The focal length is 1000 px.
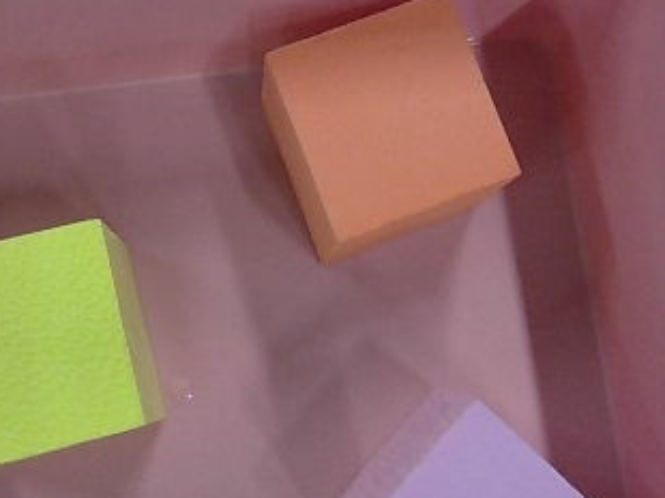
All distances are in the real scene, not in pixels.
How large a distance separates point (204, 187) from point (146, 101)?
0.122ft

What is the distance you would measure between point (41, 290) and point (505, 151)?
5.56 inches

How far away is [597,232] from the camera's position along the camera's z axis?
35.0cm

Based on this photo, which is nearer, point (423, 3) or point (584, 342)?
point (423, 3)

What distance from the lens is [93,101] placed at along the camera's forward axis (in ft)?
1.156

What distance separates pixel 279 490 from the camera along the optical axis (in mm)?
342

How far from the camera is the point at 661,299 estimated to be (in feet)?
1.024

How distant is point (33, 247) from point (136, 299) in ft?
0.188

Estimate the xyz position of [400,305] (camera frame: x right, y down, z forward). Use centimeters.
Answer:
(2.4, 2.0, 35.1)

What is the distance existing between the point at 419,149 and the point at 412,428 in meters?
0.093

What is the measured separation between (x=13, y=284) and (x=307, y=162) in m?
0.091

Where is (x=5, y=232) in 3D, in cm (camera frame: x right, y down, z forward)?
(-11.3, -0.6, 34.5)

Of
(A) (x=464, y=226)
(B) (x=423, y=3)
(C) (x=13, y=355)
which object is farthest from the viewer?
(A) (x=464, y=226)

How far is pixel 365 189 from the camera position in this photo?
29.5cm

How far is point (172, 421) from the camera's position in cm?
34.2

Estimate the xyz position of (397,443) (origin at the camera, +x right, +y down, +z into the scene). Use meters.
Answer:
(0.021, 0.064, 0.329)

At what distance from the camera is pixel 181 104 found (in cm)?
35.4

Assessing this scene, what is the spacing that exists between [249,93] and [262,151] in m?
0.022

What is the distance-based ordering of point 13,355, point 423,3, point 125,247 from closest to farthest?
1. point 13,355
2. point 423,3
3. point 125,247

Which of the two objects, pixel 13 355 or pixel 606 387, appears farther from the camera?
pixel 606 387

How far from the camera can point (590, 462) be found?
350 millimetres

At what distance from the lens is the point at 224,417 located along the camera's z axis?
343 mm

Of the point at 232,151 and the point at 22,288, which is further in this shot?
the point at 232,151
